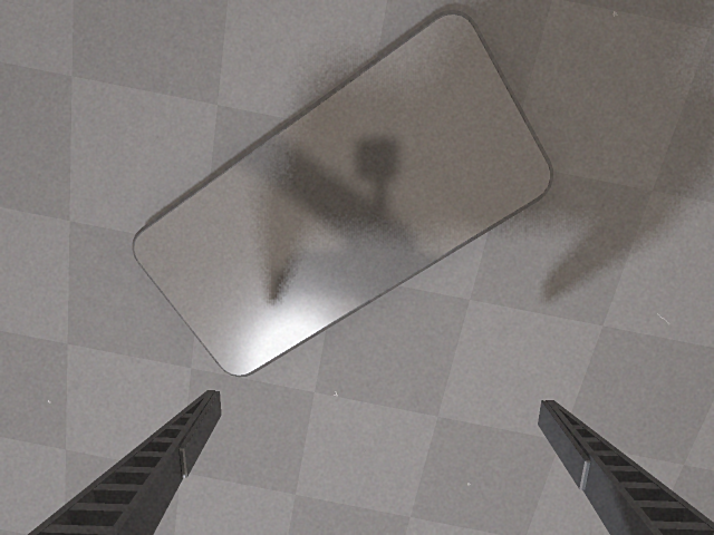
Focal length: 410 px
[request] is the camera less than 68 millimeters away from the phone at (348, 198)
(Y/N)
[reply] N
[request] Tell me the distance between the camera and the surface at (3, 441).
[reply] 206 millimeters
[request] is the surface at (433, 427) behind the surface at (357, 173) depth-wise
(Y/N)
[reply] Y
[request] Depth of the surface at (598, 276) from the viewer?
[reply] 172 millimeters
